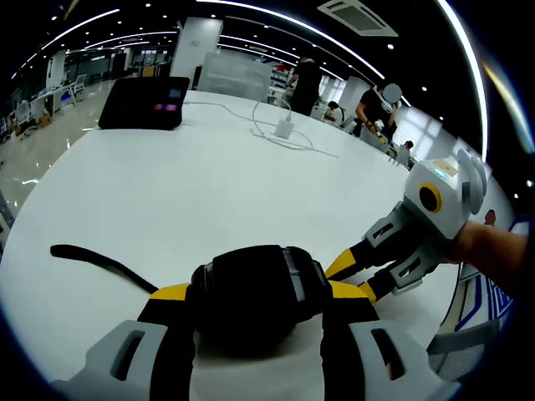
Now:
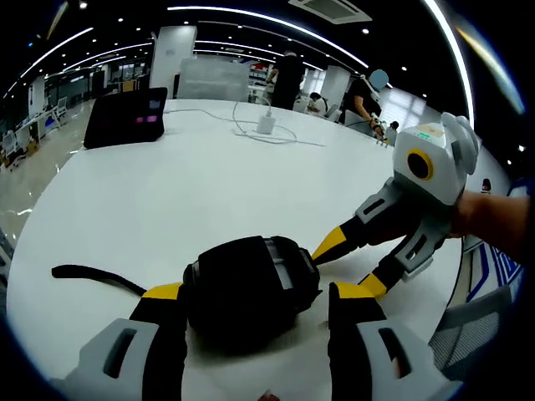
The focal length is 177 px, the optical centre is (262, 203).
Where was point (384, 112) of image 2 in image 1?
[400, 130]
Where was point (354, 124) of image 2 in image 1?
[368, 137]
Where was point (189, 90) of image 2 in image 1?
[210, 84]
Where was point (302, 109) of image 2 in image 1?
[318, 116]
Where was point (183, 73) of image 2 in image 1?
[205, 66]
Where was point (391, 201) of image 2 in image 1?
[399, 226]
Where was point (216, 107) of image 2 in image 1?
[235, 104]
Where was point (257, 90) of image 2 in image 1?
[277, 92]
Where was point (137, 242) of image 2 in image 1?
[143, 231]
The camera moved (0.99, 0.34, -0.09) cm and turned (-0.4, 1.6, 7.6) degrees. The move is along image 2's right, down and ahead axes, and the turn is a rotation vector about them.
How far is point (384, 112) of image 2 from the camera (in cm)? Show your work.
Match in image 1: (400, 130)
Lens distortion: too large to triangulate
Estimated depth ~ 448.3 cm
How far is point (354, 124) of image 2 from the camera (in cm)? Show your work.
Match in image 1: (368, 137)
Lens distortion: too large to triangulate
Estimated depth ~ 125.5 cm
